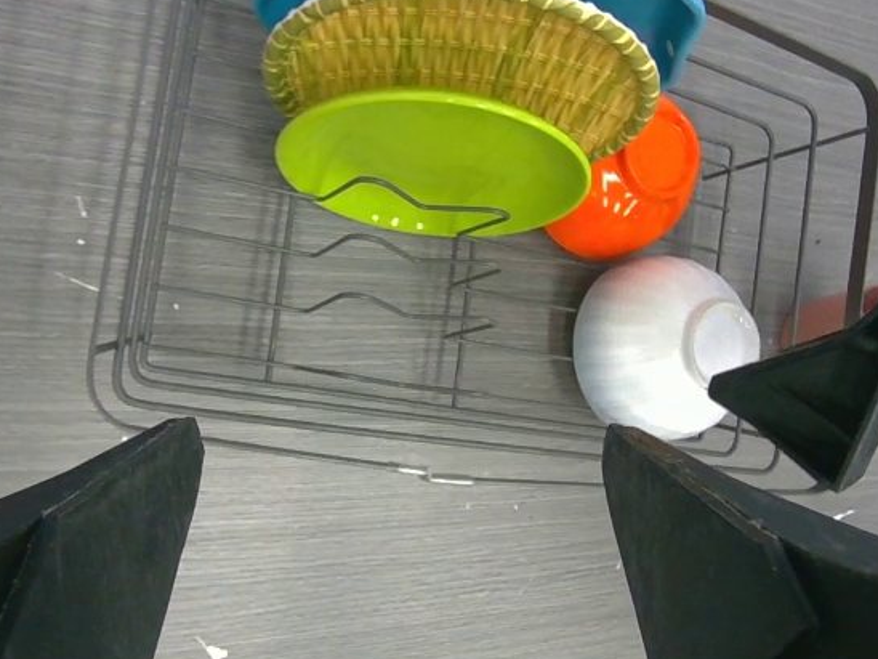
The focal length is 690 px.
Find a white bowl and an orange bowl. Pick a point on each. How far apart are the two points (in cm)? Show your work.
White bowl: pixel (664, 332), depth ≈ 39.5 cm
Orange bowl: pixel (635, 202), depth ≈ 39.0 cm
Gap in the image plane ≈ 7.5 cm
Depth gap = 39.5 - 39.0 = 0.5 cm
Total distance = √(gap in the image plane² + depth gap²) = √(7.5² + 0.5²) = 7.5 cm
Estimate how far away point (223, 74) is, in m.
0.372
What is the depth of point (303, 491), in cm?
39.2
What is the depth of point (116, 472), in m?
0.108
